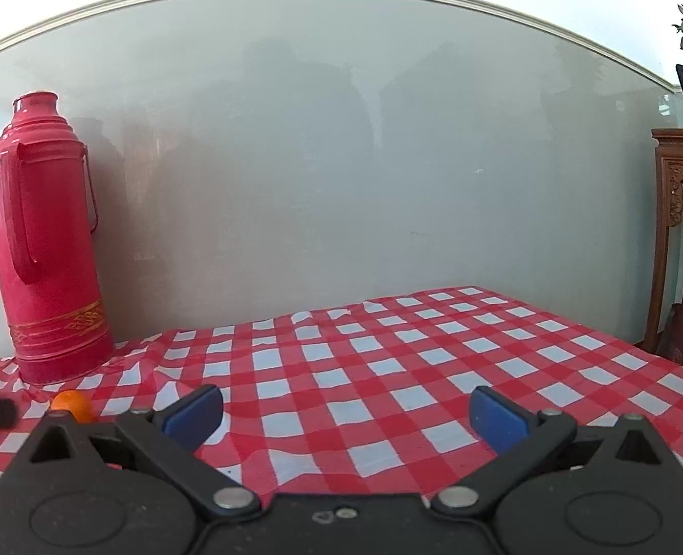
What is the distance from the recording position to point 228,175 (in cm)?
50.4

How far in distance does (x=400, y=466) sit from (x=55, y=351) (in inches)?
15.31

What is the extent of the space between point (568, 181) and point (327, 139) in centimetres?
49.6

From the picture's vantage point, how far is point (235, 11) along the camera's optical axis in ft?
1.50

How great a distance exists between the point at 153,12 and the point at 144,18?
0.65 inches

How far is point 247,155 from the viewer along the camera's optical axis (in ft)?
1.66

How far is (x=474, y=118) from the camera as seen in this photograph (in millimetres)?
584

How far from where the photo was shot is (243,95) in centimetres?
48.8

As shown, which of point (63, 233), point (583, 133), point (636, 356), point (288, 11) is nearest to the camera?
point (636, 356)

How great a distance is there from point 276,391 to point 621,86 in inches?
40.34

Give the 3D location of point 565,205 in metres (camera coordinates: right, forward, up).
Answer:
(0.451, 0.665, 0.152)

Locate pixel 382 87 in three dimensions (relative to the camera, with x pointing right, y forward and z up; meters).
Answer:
(0.063, 0.536, 0.295)

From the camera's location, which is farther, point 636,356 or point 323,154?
point 323,154

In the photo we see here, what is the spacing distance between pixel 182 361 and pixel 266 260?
19.8cm

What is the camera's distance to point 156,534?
0.04m

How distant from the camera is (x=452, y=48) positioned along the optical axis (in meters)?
0.55

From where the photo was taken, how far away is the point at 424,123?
563 millimetres

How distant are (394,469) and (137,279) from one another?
0.44 m

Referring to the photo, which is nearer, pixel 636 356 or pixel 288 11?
pixel 636 356

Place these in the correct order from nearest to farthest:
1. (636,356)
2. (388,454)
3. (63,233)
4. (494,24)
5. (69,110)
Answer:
(388,454)
(636,356)
(63,233)
(69,110)
(494,24)

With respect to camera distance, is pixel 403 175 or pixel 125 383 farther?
pixel 403 175

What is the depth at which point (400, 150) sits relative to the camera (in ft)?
1.84

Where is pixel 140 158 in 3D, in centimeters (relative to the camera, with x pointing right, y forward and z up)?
(-28.3, 46.5, 17.0)
